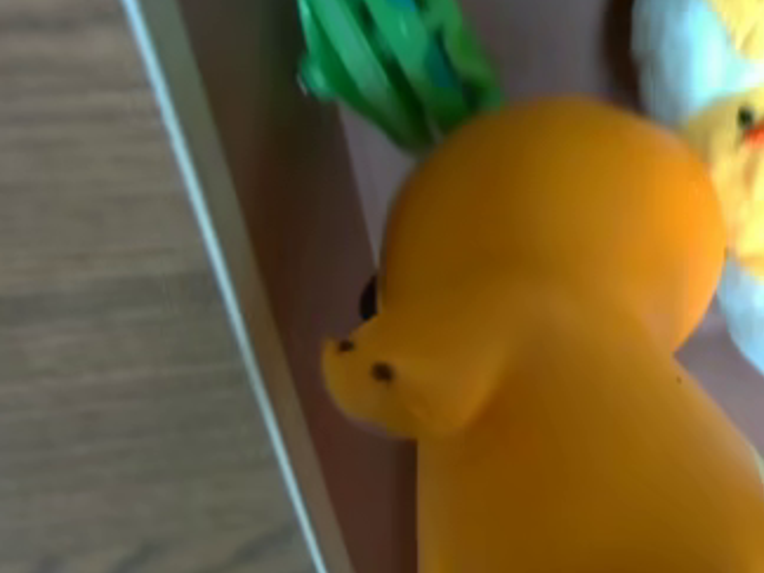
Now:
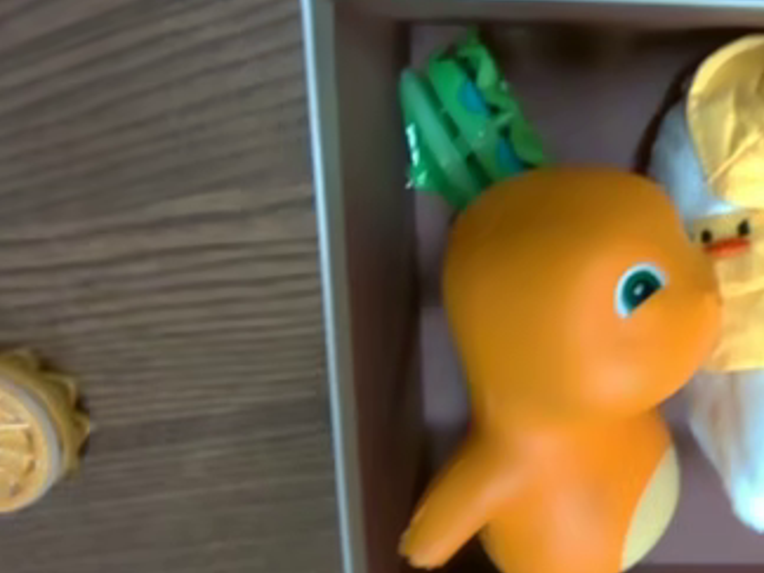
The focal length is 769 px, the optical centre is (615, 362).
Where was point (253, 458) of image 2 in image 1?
[117, 346]
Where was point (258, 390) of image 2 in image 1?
[114, 260]
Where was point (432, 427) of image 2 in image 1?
hidden
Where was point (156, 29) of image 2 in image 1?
out of view
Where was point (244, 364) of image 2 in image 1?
[92, 227]
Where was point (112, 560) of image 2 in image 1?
out of view
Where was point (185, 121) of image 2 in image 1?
out of view
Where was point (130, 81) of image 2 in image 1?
out of view
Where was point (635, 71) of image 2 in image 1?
out of view
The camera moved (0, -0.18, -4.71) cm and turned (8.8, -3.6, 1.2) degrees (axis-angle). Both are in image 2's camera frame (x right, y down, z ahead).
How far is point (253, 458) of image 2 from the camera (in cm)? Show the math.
Match in image 1: (117, 346)
Lens distortion: small
Without the rotation = (117, 346) rotated by (-8.8, 3.6, -1.2) degrees = (180, 473)
Shift in x = 180 - 253 = -73 px
Pixels from centre = 180 - 615 = -435 px
Depth = (focal length × move right - pixels from centre × move ahead) / shift = (769 × 0 - (-435) × (-4.71)) / (-73) = (0 - 2048.85) / (-73) = -2048.85 / (-73) = 28.1 cm
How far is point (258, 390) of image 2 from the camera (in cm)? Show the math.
Match in image 1: (114, 260)
Lens distortion: small
Without the rotation = (114, 260) rotated by (-8.8, 3.6, -1.2) degrees = (183, 390)
Shift in x = 183 - 258 = -75 px
Pixels from centre = 183 - 615 = -432 px
Depth = (focal length × move right - pixels from centre × move ahead) / shift = (769 × 0 - (-432) × (-4.71)) / (-75) = (0 - 2034.72) / (-75) = -2034.72 / (-75) = 27.1 cm
